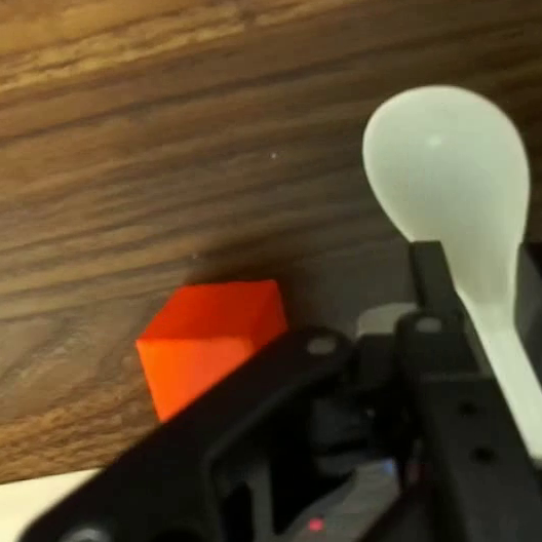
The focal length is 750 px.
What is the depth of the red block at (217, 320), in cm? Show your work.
Physical span ≈ 3.9 cm
Opposite edges: (144, 375), (272, 280)
Span in pixels = √((272 - 144)² + (375 - 280)²) = 159 px
Depth = focal length · physical span / span in pixels = 750 · 3.9 / 159 = 18.4 cm
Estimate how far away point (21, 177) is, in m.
0.20
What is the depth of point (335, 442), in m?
0.12
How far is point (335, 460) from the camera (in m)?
0.12
